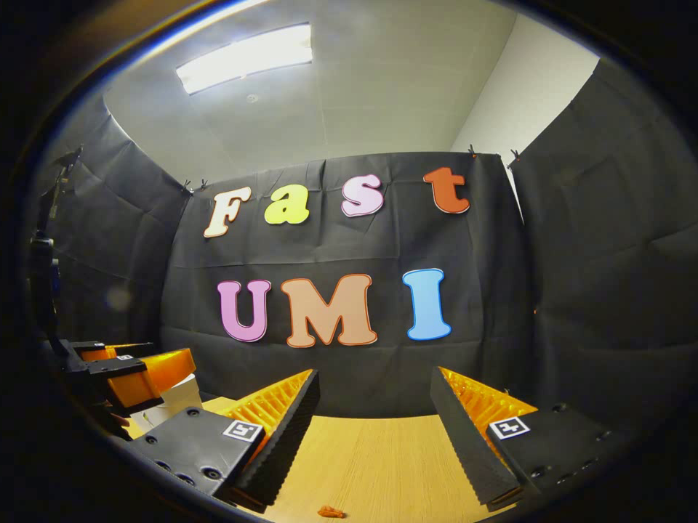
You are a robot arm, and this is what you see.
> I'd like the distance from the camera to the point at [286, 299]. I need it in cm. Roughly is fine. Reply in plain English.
The estimated depth of the point at [286, 299] from the camera is 90 cm.
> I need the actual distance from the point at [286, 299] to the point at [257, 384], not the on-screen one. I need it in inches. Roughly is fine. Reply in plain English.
The point at [286, 299] and the point at [257, 384] are 17 in apart.
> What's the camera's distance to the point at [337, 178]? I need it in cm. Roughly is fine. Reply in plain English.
The estimated depth of the point at [337, 178] from the camera is 110 cm.
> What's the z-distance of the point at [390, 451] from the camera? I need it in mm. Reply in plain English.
Along the camera's viewing axis, the point at [390, 451] is 459 mm out.
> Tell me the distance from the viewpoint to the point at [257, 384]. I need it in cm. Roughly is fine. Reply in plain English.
The depth of the point at [257, 384] is 80 cm.
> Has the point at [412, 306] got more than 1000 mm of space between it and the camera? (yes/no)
No
